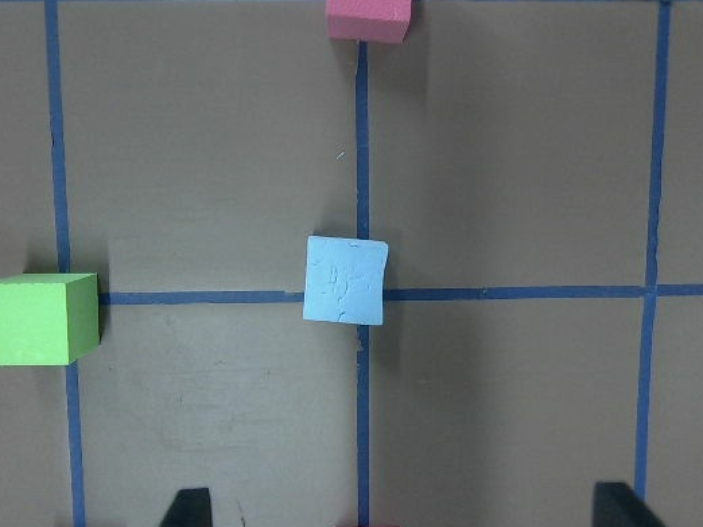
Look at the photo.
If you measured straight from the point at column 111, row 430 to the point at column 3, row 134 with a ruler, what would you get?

25.3 cm.

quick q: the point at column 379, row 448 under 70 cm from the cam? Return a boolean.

True

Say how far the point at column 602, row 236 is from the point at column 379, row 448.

25.6 cm.

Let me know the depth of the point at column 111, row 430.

51.5 cm.

